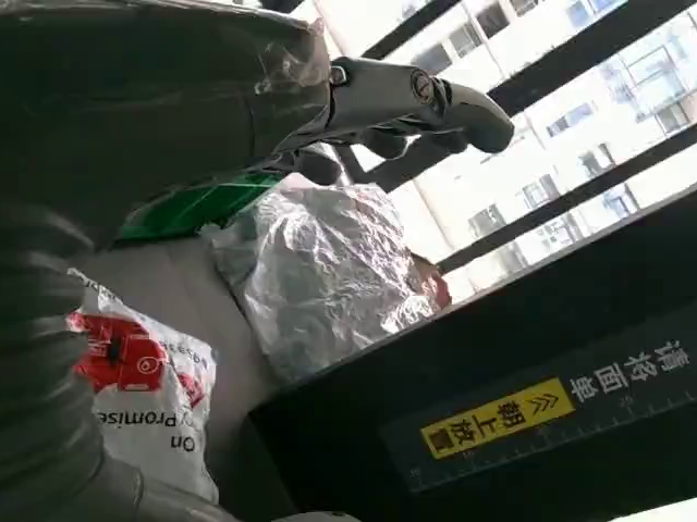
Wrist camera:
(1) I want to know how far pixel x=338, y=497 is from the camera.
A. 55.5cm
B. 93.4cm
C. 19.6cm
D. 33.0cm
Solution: D
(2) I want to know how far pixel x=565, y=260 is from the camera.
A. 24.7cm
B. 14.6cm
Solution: A
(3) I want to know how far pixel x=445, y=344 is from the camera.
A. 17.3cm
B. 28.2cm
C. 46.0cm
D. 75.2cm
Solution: B
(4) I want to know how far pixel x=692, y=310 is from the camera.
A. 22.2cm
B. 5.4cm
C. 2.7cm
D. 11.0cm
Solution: A
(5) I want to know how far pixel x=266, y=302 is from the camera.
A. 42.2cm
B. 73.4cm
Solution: A
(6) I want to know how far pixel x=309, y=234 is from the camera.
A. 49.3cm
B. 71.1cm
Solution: A
